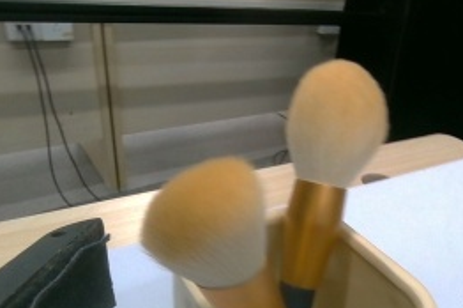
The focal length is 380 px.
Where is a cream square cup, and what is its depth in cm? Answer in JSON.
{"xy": [373, 307], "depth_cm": 16.7}
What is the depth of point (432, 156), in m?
0.558
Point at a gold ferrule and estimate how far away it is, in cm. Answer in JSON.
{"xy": [311, 222], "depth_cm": 15.9}
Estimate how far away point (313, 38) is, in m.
1.658
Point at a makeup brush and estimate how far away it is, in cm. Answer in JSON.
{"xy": [205, 223], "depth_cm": 8.5}
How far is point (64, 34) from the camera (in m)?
1.116
